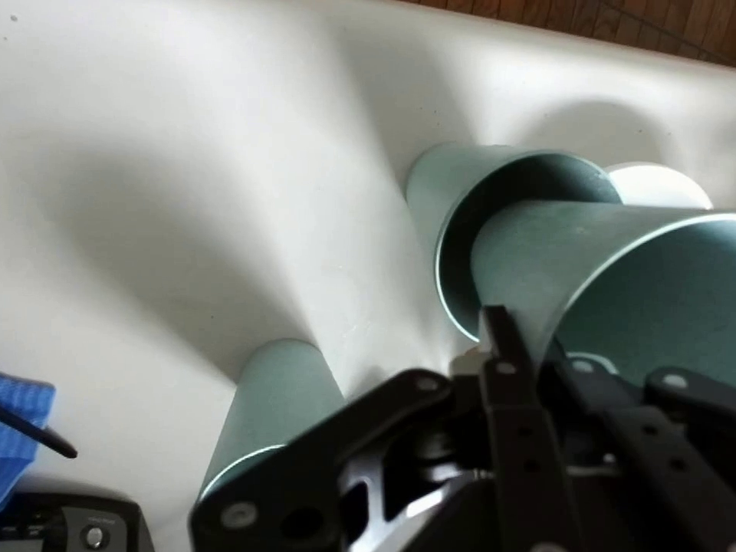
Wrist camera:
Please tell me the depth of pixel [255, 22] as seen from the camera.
30.0 cm
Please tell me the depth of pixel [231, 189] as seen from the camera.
33.0 cm
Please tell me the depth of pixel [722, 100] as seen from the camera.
35.3 cm
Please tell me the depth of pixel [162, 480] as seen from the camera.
39.6 cm
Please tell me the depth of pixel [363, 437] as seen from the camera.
10.3 cm
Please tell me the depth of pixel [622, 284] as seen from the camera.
21.2 cm
